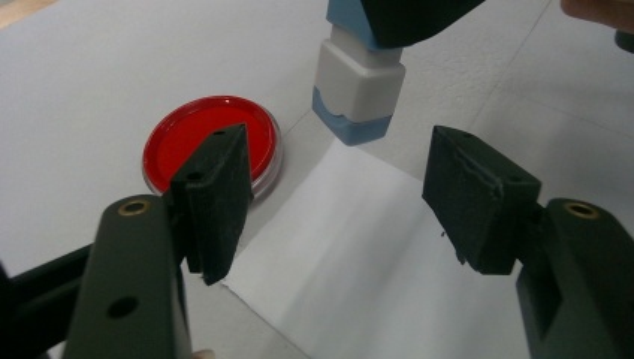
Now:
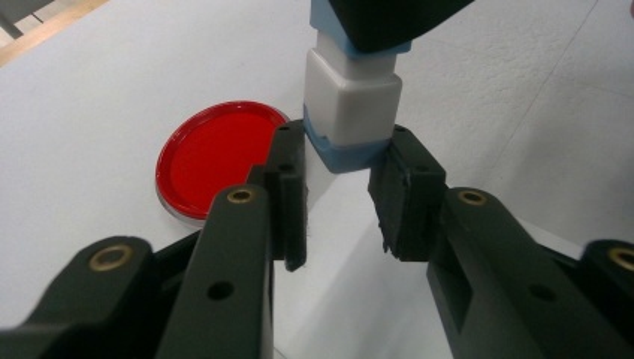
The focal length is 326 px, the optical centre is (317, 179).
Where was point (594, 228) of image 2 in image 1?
hidden
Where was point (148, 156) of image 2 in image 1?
[133, 144]
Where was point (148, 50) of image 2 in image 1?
[129, 42]
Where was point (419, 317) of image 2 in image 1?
[385, 285]
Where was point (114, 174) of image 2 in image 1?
[98, 160]
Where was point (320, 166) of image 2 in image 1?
[300, 157]
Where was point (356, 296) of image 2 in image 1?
[332, 269]
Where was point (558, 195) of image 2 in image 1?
hidden
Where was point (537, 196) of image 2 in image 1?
hidden
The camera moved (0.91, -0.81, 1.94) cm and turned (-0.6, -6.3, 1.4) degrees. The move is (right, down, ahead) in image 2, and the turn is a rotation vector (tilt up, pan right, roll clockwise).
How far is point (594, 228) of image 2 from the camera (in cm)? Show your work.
Same point in image 1: hidden, so can't triangulate
Depth ≈ 13.6 cm
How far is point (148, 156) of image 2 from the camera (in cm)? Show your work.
Same point in image 1: (133, 144)
Lens distortion: small
Corrected for the turn = (133, 144) rotated by (0.6, 6.3, -1.4) degrees = (177, 146)
Shift in x = 177 - 148 = 29 px
Pixels from centre = 177 - 317 = -140 px
Depth = (focal length * move right - pixels from centre * move ahead) / shift = (326 * 0.91 - (-140) * 1.94) / 29 = (296.66 - (-271.6)) / 29 = 568.26 / 29 = 19.6 cm
